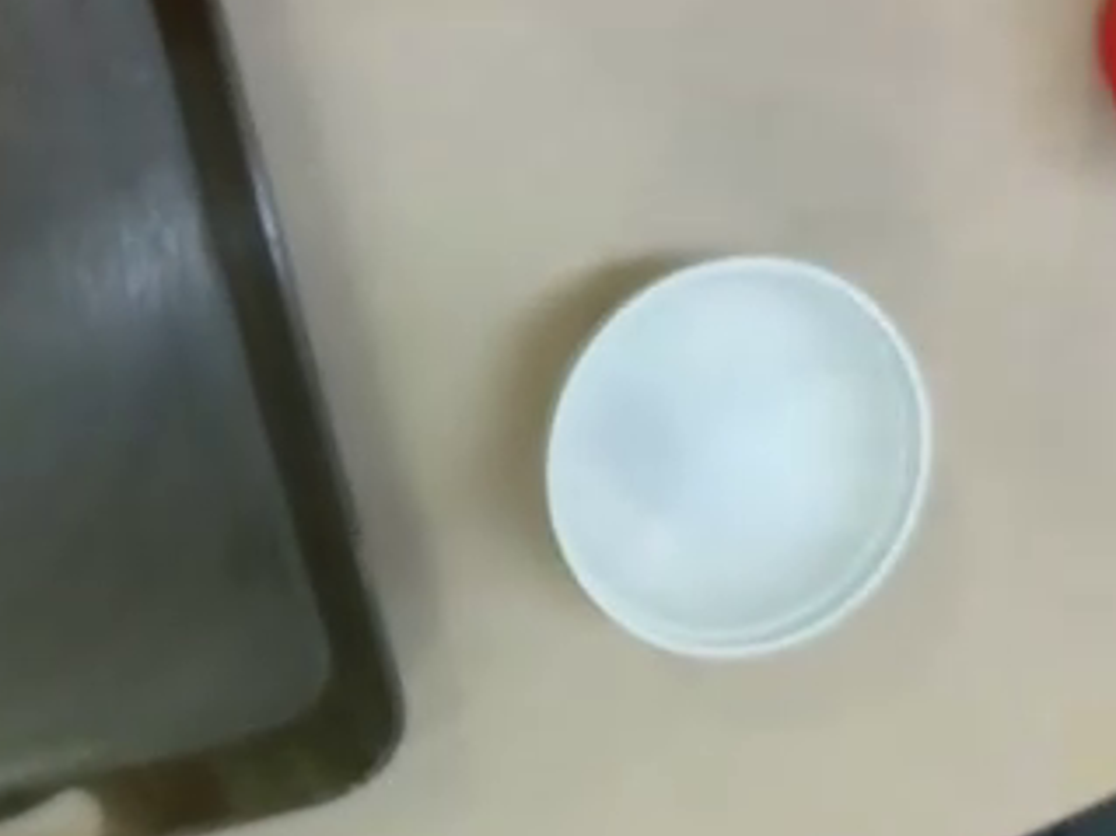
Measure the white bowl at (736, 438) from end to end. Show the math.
Real size ≈ 11.3 cm
Edge pixels: (738, 260), (738, 655)
Apparent size = 655 − 260 = 395 px
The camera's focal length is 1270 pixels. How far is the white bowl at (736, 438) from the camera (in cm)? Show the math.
Depth = focal length × real size / apparent size = 1270 × 11.3 / 395 = 36.3 cm
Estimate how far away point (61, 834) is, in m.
0.385
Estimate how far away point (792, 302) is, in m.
0.342
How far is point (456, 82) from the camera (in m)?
0.353
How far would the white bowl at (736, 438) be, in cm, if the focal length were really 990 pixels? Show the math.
Depth = focal length × real size / apparent size = 990 × 11.3 / 395 = 28.3 cm
